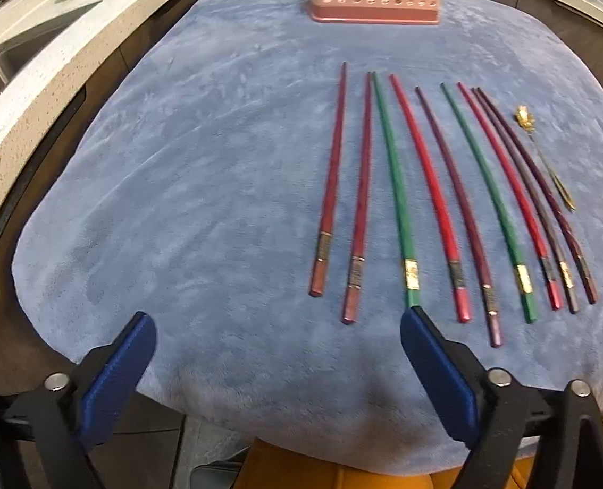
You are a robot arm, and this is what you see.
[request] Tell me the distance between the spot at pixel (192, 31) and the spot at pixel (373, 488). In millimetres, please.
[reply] 529 millimetres
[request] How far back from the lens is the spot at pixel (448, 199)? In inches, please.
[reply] 9 inches
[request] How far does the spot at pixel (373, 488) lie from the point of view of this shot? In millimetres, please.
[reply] 171 millimetres
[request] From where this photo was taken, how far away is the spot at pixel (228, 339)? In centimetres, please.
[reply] 18 centimetres
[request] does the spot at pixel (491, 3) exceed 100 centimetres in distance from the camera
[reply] Nope
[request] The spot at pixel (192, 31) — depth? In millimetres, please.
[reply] 358 millimetres
